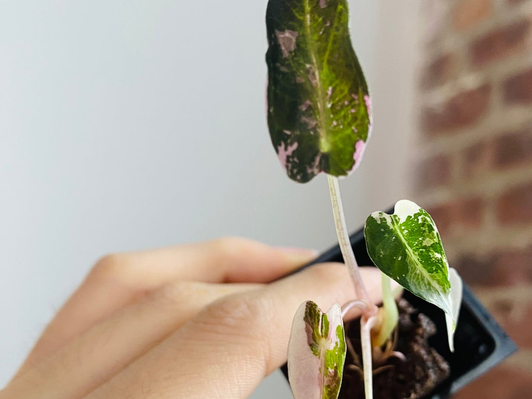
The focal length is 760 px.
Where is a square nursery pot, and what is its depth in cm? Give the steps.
Location: (467, 338)
Edge pixels: (333, 246), (483, 373)
Apparent size = √((483 − 333)² + (373 − 246)²) = 197 px
True size ≈ 5.9 cm
Distance from the camera = focal length × true size / apparent size = 760 × 5.9 / 197 = 22.8 cm
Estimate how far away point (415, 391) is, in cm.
21.6
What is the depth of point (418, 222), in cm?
15.3
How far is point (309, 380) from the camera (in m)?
0.151
